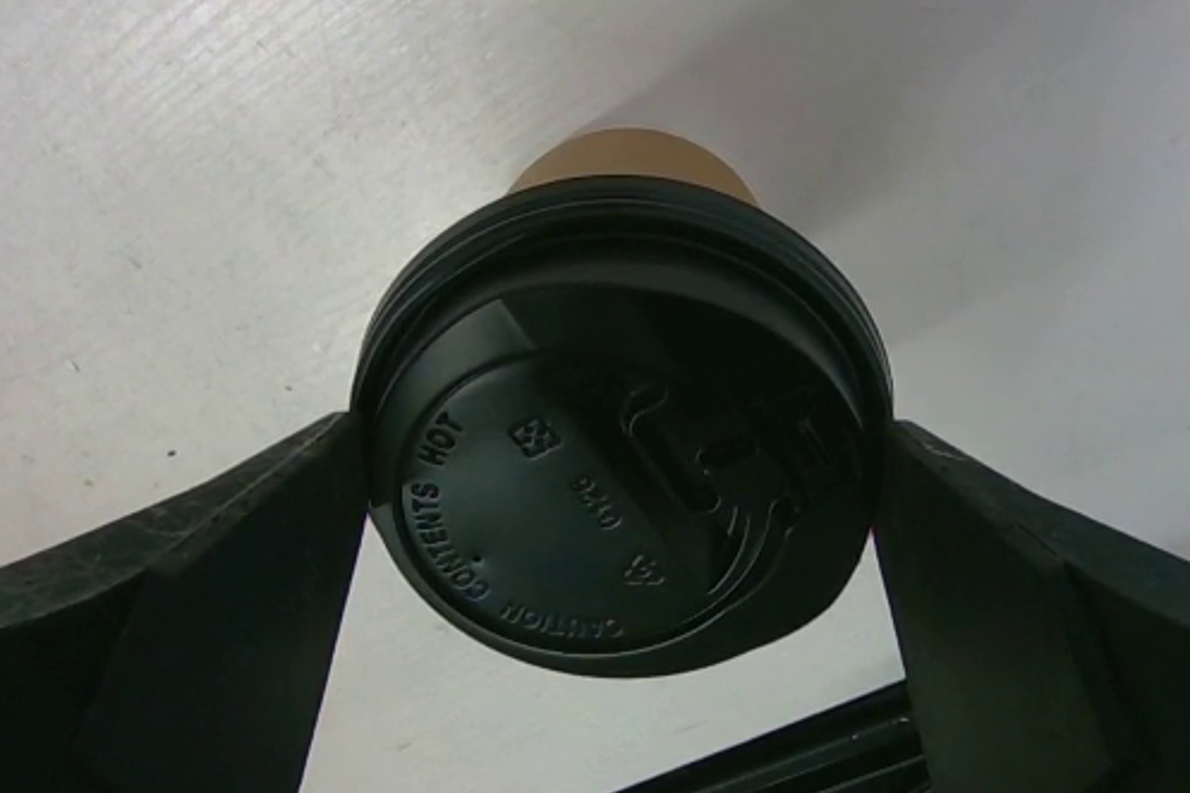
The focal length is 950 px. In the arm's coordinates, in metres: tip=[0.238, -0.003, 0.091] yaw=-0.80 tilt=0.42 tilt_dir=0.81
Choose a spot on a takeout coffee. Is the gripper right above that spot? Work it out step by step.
Takeout coffee: pixel (621, 442)
Where the gripper would land: (615, 436)
Gap right in the picture ~ 0.001 m
Gap up in the picture ~ 0.006 m
Picture right, in the arm's axes = (cos(yaw), sin(yaw)) = (cos(-0.80), sin(-0.80)) = (0.697, -0.717)
Picture up, in the arm's axes = (-sin(yaw), cos(yaw)) = (0.717, 0.697)
Move = gap right * picture right + gap up * picture up = 0.001 * (0.697, -0.717) + 0.006 * (0.717, 0.697) = (0.005, 0.003) m
Target = tip + move = (0.238, -0.003) + (0.005, 0.003) = (0.243, 0.000) m
Distance to move = sqrt(0.005**2 + 0.003**2) = 0.006 m
Lined up (within 0.02 m)? 0.006 < 0.02, so yes
